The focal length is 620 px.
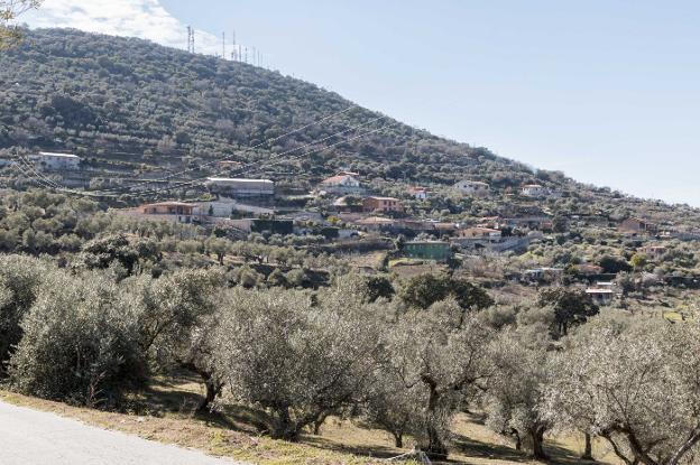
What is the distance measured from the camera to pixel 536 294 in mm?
71438

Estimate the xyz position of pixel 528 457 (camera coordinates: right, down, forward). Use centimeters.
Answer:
(853, 1075, 2934)

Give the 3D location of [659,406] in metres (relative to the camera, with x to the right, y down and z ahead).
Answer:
(9.16, 5.15, 18.23)

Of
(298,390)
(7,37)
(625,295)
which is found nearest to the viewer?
(7,37)

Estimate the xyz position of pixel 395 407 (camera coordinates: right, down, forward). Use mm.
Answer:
(1856, 7149, 25141)

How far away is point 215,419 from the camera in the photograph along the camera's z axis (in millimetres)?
26469

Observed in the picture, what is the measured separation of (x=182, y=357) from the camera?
2892 centimetres

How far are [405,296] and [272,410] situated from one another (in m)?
36.5

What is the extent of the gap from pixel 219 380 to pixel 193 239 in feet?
151

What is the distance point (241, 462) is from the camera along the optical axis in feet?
39.8

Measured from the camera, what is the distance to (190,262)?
58.3 m

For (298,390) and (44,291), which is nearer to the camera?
(298,390)

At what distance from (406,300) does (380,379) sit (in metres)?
33.5

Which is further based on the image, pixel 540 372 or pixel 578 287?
pixel 578 287

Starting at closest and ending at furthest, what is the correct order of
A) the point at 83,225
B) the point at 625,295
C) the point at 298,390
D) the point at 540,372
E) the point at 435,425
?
the point at 298,390, the point at 435,425, the point at 540,372, the point at 83,225, the point at 625,295

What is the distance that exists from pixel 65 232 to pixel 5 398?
1960 inches

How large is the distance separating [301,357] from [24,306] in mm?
14740

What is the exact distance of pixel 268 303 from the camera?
2342 centimetres

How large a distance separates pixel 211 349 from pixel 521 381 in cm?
1449

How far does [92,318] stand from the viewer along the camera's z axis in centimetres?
2227

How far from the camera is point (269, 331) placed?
2166 cm

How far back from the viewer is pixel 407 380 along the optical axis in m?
26.7

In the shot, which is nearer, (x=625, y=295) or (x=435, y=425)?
(x=435, y=425)
